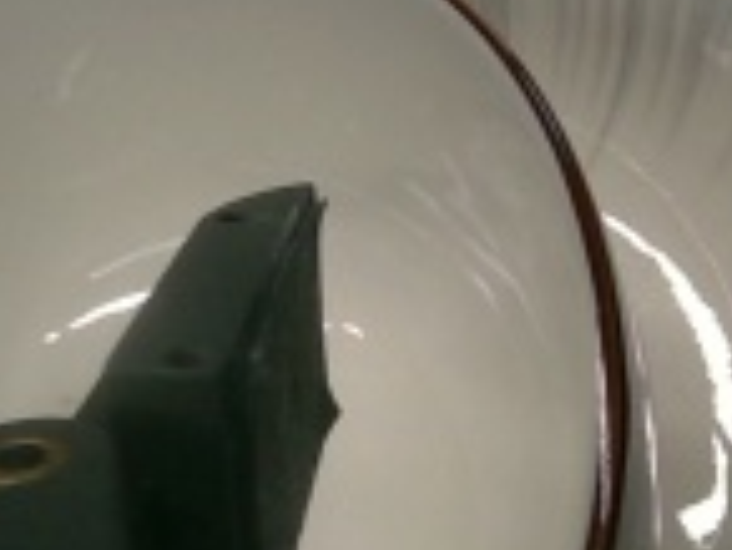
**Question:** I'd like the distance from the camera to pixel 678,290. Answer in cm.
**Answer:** About 14.6 cm from the camera.

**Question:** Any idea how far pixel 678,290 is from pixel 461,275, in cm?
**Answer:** It's about 3.0 cm.

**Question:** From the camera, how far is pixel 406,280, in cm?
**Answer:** About 15.5 cm.

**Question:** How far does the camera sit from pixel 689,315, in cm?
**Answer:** I'd estimate 14.4 cm.

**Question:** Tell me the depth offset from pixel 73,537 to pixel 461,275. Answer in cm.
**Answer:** Roughly 7.8 cm.

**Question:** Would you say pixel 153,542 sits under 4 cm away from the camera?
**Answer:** nope

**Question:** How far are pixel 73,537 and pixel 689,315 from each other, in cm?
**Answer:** Just about 9.7 cm.

